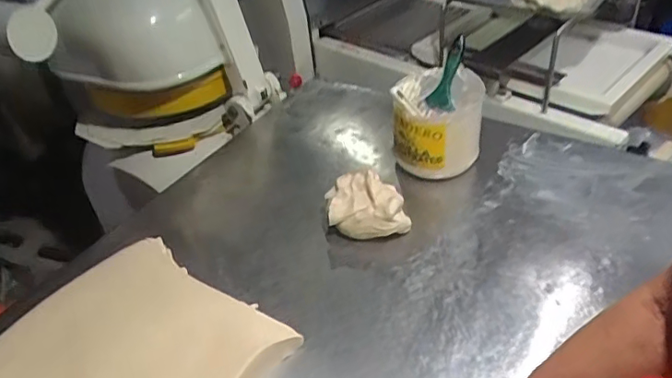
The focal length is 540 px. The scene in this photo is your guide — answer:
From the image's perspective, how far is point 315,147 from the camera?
1161 millimetres

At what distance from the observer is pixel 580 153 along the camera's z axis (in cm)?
106.9

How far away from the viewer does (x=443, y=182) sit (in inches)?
39.55

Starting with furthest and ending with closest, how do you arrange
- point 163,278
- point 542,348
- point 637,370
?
point 163,278
point 542,348
point 637,370

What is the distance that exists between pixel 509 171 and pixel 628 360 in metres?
0.608

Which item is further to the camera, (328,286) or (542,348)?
(328,286)

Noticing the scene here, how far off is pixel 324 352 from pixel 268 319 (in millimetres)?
93

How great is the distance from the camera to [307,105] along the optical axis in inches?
49.83

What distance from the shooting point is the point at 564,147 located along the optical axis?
1.083m

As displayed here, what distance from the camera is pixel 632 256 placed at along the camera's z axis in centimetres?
84.8

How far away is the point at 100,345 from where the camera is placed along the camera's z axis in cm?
76.4

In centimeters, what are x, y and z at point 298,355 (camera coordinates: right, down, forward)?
(-5.2, 22.7, 73.9)

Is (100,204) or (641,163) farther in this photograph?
(100,204)

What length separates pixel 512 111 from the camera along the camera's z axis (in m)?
1.274

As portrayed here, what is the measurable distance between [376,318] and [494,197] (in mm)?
330

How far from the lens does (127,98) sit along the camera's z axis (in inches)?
49.25

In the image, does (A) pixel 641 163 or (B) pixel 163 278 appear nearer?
(B) pixel 163 278

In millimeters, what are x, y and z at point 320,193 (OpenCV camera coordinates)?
(-30, 8, 1048)

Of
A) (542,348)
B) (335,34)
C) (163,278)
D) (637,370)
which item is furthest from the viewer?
(335,34)

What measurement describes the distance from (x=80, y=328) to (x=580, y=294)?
72.1 centimetres

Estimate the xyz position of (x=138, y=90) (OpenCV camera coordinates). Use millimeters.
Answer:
(-443, -220, 1220)

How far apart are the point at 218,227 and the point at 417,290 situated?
1.351 ft

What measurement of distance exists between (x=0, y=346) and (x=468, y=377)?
2.068 ft
